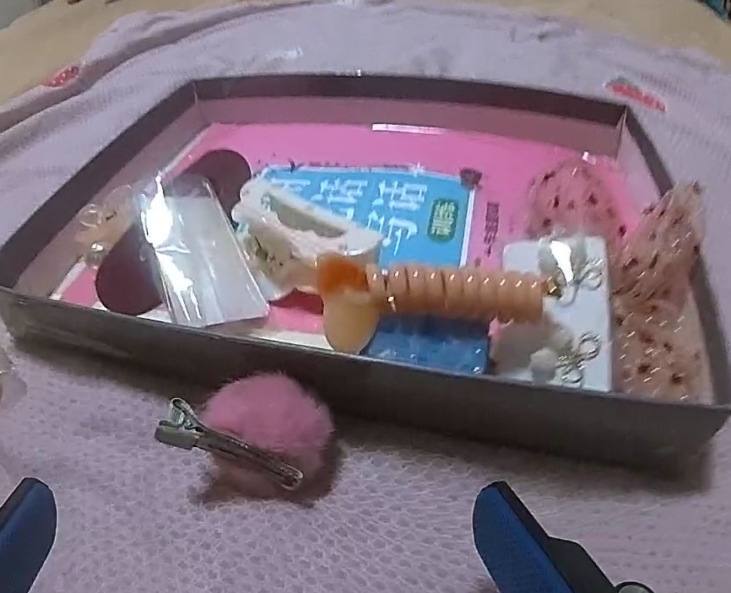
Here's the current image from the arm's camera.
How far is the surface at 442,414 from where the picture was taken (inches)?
Somewhere near 6.3 in.
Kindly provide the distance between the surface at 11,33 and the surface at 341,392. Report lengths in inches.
Close to 58.6 in.
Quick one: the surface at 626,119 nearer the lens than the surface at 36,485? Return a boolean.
False
